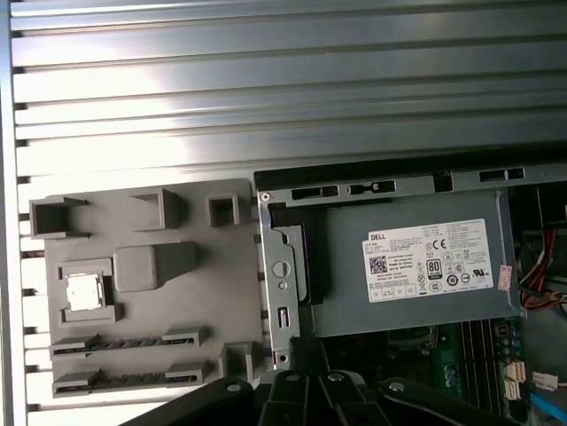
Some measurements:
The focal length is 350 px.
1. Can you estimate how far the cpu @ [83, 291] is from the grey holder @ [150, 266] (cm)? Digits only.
17.4
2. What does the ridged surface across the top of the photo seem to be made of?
It seems to be made of shiny silver metal.
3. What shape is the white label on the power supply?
The label is rectangular.
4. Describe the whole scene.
An open computer case with a labelled Dell power supply sits on the right, with wires and a green circuit board partly in view. To its left is a grey fixture with several raised holders, one of which has a small silver chip in it. Both are on a ridged metal surface, and a black gripper reaches in from the bottom edge.
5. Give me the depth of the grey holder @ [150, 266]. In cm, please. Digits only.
22.4
